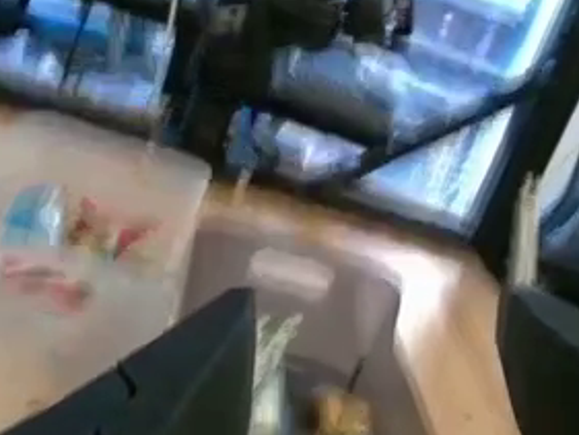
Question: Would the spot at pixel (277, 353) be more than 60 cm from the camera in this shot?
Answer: no

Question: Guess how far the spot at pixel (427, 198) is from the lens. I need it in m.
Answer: 0.861 m

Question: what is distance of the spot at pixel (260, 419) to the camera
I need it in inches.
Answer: 14.0 in

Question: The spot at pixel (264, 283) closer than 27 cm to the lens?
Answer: no

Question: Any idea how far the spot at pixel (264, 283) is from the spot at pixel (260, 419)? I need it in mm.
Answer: 112 mm

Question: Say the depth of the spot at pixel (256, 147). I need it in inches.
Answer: 31.6 in

